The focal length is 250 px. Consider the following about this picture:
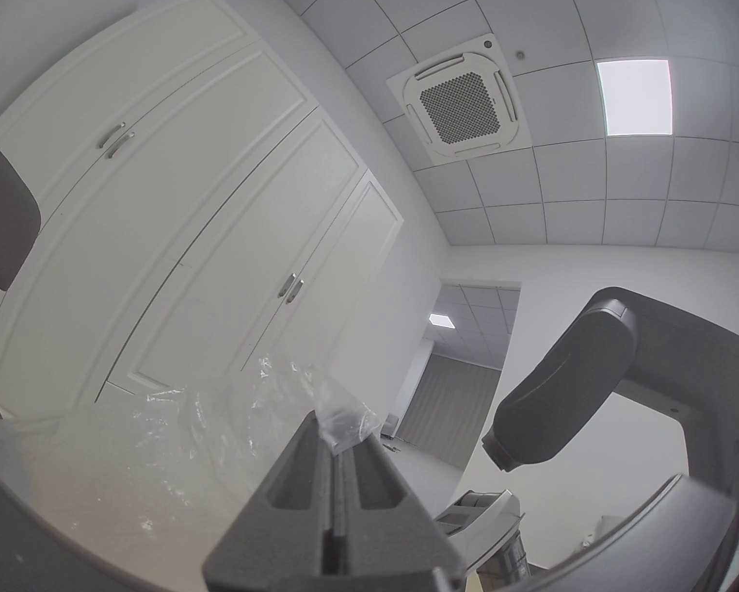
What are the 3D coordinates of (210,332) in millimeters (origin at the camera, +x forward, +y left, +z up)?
(734, 528, -129)

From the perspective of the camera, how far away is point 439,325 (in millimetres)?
5774

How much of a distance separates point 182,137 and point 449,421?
713.5 cm

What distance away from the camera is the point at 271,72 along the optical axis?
29.19 inches

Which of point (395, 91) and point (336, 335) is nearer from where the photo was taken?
point (336, 335)

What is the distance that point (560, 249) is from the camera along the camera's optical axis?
2.370 meters

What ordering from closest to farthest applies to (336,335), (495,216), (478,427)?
1. (336,335)
2. (495,216)
3. (478,427)

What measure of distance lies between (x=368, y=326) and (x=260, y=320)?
136.2cm

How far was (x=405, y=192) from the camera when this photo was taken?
2391 mm

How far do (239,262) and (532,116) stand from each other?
2142 mm

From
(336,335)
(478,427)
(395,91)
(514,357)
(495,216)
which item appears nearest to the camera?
(336,335)

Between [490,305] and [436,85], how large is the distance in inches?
134.02

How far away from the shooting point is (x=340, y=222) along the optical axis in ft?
3.636

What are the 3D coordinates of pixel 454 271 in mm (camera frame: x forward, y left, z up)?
(3070, -1056, 300)

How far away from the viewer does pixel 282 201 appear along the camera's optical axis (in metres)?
0.882

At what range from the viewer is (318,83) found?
148.8 cm

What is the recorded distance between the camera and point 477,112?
157.4 cm

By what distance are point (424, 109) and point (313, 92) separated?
902mm

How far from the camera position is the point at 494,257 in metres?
2.832

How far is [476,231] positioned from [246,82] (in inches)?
109.48

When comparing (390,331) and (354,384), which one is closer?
(354,384)

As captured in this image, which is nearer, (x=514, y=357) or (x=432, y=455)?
(x=514, y=357)

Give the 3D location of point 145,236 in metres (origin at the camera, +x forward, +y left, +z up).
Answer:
(0.544, 0.649, 0.170)
